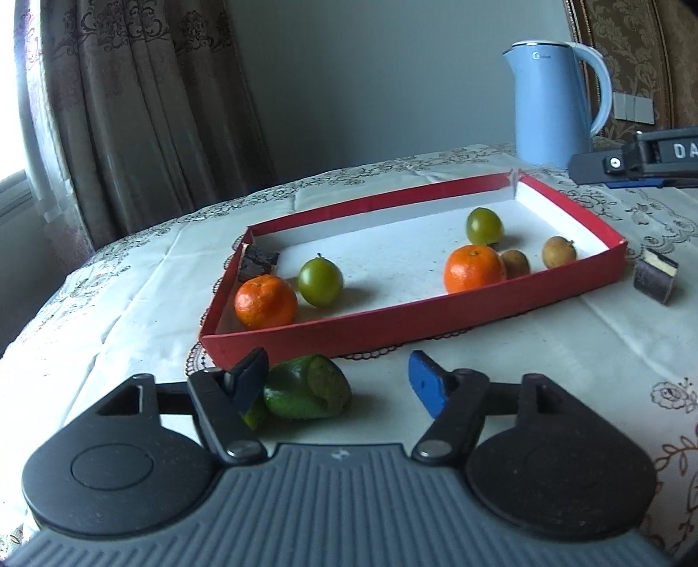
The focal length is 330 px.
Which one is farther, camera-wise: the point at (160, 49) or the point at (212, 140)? point at (212, 140)
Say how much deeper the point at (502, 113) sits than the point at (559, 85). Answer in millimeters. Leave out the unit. 594
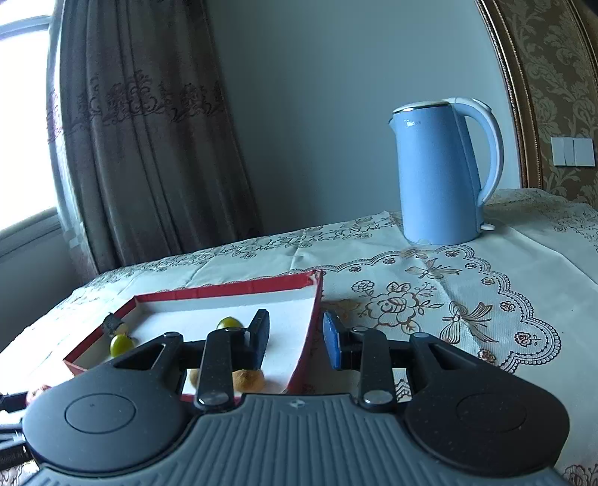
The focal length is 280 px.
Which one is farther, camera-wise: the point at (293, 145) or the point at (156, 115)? point at (293, 145)
